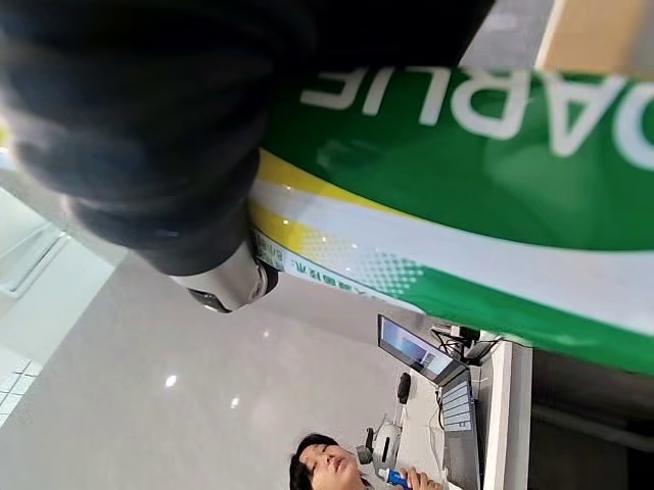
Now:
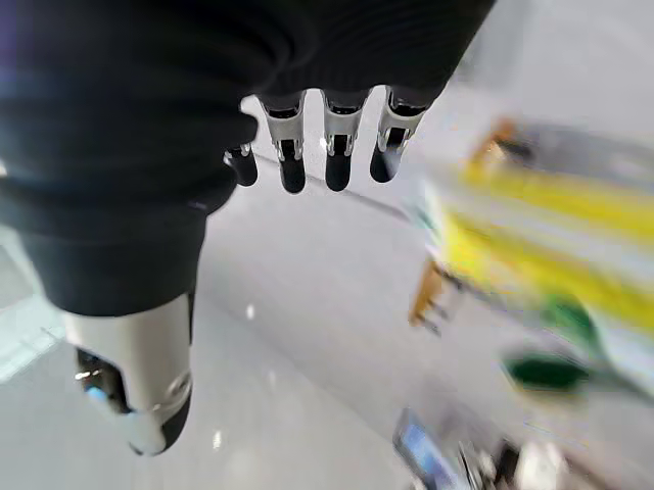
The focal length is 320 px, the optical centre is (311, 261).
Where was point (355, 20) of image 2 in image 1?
moved
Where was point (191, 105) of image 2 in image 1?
on the gripper
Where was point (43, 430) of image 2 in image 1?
[69, 455]
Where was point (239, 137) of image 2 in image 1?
on the gripper
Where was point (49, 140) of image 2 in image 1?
on the gripper
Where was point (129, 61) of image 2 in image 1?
on the gripper
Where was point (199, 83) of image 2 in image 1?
on the gripper
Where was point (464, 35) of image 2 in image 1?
on the gripper
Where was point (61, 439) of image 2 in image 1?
[90, 457]
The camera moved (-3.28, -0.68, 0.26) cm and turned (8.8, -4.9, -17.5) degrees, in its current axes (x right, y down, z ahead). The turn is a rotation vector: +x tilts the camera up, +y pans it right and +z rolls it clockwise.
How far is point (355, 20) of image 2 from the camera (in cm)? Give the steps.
Match in image 1: it moved, so can't triangulate
Depth ≈ 6.6 cm
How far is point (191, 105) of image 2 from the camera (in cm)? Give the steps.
Match in image 1: it moves with the camera, so can't triangulate
Depth ≈ 5.6 cm
